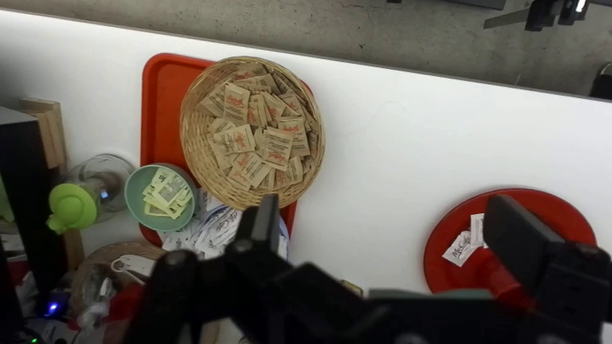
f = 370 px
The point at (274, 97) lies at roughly 545 millimeters from the camera.
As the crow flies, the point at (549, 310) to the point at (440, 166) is 541 millimeters.
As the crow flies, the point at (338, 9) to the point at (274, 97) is 991 millimeters.
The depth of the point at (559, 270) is 98 millimeters.
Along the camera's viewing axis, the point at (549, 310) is 83 millimeters out.
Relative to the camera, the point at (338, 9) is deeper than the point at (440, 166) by 789 millimeters.
